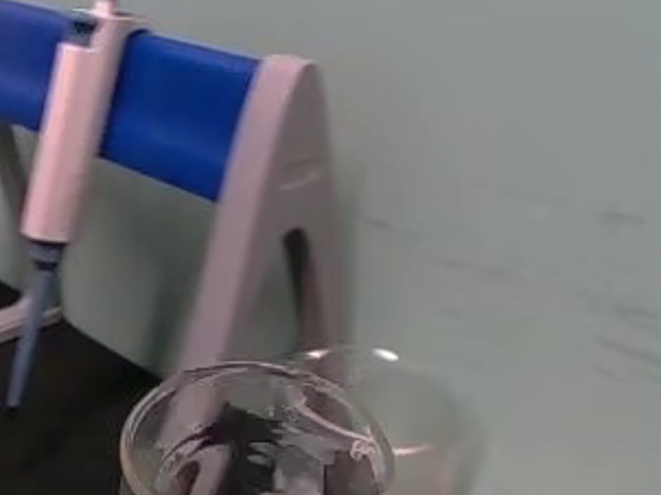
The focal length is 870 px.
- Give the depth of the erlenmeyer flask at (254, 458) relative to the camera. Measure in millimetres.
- Roughly 170 mm from the viewpoint.
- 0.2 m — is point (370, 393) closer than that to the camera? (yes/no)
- No
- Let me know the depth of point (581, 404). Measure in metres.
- It's roughly 0.438 m from the lens.
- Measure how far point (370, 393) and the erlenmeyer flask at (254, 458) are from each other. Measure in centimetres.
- Roughly 30.2 cm.
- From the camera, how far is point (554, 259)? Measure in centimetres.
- Roughly 42.8 cm.
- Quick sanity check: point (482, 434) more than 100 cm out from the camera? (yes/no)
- No
